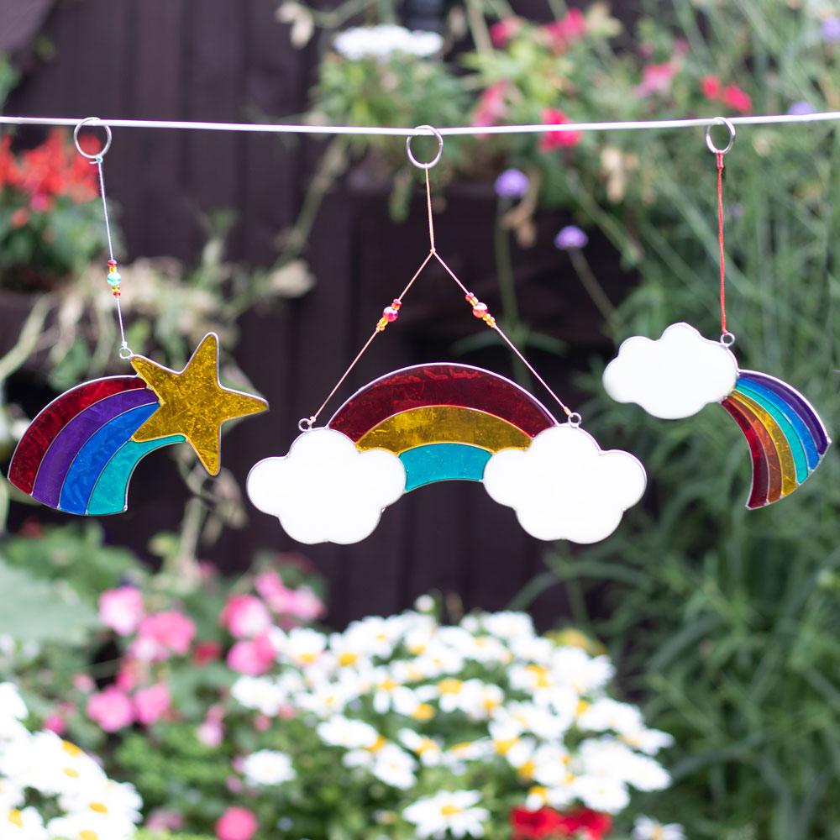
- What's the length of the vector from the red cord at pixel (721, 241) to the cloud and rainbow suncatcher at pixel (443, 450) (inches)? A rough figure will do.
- around 6 in
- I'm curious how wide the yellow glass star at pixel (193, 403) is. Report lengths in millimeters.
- around 53 mm
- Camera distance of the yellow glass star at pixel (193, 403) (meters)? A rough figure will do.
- around 0.68 m
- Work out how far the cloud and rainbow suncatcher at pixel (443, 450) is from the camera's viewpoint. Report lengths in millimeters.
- around 688 mm
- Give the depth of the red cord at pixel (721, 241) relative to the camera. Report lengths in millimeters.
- around 700 mm
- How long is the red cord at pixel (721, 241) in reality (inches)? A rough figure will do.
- around 3 in
